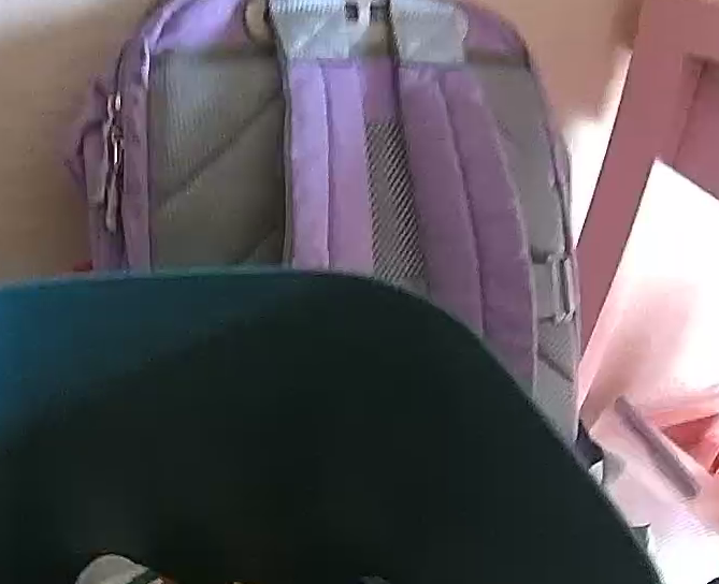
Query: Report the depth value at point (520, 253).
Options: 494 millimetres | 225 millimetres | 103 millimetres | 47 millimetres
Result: 494 millimetres
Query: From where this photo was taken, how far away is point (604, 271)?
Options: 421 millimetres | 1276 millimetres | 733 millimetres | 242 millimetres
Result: 733 millimetres
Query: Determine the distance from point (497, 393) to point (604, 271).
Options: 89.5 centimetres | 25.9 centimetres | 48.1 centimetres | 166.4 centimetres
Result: 48.1 centimetres
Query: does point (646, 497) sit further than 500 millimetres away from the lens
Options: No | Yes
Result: Yes
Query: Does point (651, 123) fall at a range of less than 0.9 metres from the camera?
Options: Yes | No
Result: Yes
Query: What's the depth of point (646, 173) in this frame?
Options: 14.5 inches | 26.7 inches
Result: 26.7 inches
